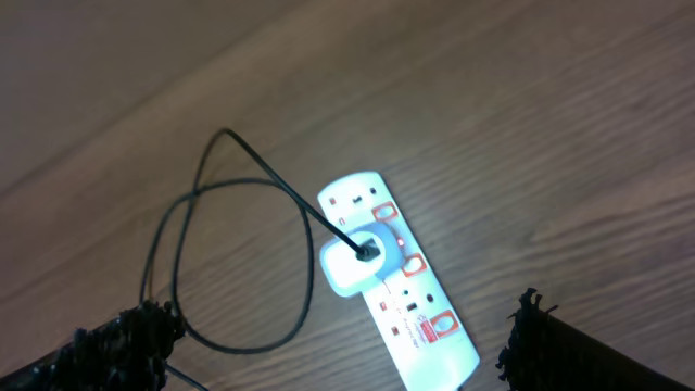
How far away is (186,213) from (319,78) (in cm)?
22.7

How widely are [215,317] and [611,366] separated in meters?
0.387

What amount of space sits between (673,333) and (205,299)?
0.426 meters

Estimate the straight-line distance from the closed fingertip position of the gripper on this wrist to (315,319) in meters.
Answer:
0.273

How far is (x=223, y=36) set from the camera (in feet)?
1.544

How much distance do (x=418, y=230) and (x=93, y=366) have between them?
30.1 centimetres

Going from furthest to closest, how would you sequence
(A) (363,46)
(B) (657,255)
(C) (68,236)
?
(C) (68,236), (A) (363,46), (B) (657,255)

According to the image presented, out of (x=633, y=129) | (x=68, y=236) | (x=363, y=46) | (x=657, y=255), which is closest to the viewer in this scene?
(x=657, y=255)

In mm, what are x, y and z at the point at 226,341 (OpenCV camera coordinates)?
(-126, 157, 374)

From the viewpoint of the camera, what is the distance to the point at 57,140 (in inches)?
20.58

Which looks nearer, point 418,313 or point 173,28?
point 418,313

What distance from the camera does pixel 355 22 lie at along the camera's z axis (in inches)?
16.50

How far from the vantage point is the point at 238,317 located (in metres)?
0.376

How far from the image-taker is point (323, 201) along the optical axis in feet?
1.150

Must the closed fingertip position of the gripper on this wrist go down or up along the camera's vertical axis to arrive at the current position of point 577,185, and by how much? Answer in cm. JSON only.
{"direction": "up", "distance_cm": 4.3}

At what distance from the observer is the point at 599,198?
0.995 feet

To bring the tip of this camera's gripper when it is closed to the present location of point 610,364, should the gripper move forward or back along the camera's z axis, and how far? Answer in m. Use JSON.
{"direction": "back", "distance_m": 0.032}

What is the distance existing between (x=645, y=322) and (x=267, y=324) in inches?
13.02

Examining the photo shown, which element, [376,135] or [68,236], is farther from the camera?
[68,236]

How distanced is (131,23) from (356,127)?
41.7cm

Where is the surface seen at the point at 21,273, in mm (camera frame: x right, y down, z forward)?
(-449, 110, 485)

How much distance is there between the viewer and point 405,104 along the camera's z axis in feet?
1.235

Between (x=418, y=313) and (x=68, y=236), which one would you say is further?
(x=68, y=236)

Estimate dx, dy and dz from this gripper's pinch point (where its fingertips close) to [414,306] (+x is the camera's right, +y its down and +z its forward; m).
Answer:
(0.060, 0.062, 0.207)

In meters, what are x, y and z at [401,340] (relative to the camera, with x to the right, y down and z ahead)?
(0.049, 0.125, 0.299)

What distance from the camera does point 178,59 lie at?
1.597ft

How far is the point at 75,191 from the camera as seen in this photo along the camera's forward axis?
49.1cm
